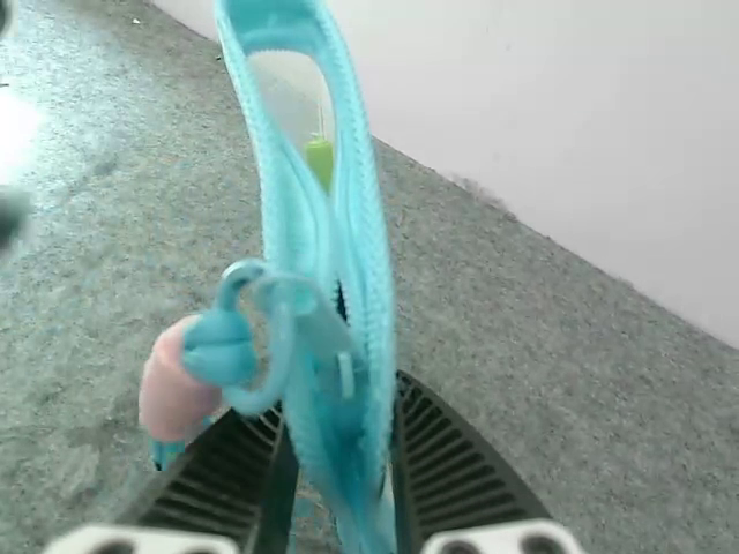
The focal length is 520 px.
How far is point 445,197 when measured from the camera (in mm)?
410

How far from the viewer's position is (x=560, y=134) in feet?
1.425

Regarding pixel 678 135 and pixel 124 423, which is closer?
pixel 124 423

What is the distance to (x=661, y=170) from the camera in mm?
408

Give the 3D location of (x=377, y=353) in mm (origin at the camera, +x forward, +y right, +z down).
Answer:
(104, 0, 15)

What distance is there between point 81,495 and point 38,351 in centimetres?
7.4

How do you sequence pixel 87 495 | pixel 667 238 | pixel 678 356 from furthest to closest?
pixel 667 238 > pixel 678 356 > pixel 87 495

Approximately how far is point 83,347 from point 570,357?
11.12 inches

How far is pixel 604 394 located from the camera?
1.075 ft

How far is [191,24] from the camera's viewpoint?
1.463 ft

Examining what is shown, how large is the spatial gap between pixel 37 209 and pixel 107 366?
0.113 meters

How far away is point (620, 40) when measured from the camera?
37.0cm

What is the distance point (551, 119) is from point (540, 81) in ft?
0.106

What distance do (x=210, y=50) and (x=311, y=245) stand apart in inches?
15.52

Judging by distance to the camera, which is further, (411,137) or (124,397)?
(411,137)

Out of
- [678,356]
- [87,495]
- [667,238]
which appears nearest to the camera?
[87,495]

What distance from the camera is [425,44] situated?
0.452 meters

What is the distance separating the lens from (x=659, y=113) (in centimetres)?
38.5

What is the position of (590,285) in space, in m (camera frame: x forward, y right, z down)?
(0.386, 0.156, 0.006)

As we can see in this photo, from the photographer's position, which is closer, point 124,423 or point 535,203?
point 124,423

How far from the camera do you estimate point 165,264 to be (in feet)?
0.970

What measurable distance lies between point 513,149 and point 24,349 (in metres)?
0.385

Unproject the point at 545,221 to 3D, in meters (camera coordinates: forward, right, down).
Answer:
(0.473, 0.151, -0.051)
